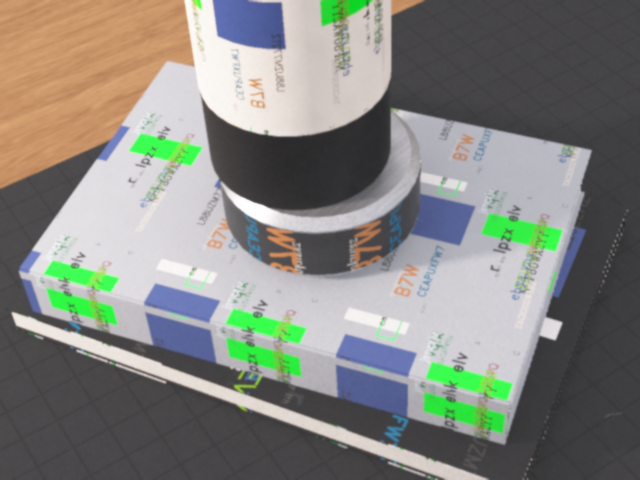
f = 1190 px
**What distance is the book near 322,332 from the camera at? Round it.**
48 cm

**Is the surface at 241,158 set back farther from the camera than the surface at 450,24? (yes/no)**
no

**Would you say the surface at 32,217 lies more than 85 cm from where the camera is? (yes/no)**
no

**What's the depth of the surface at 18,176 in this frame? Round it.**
163 cm

